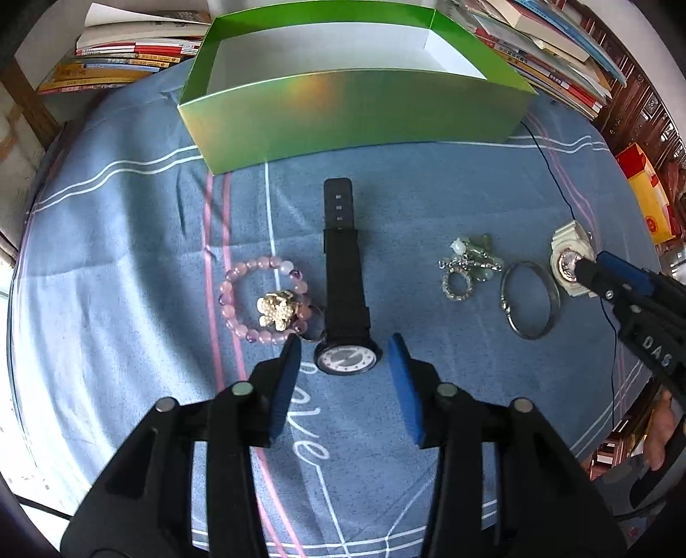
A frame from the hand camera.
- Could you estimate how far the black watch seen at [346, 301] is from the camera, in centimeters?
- 12.1 cm.
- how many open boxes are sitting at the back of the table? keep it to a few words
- just one
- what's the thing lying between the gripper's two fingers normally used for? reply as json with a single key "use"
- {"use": "telling the time"}
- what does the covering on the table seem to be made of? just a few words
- blue fabric
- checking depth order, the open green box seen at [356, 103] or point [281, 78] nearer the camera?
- Point [281, 78].
